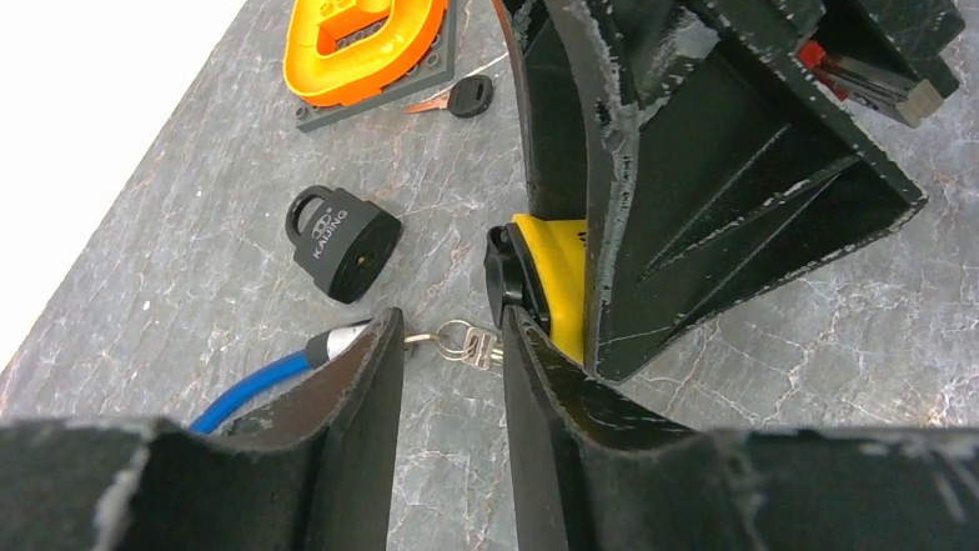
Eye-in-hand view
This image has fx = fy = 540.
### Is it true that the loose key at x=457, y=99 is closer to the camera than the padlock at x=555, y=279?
No

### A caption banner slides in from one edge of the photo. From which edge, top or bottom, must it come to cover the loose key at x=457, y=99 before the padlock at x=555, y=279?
Top

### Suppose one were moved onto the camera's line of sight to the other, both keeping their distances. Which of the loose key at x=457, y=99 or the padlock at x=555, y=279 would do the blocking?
The padlock

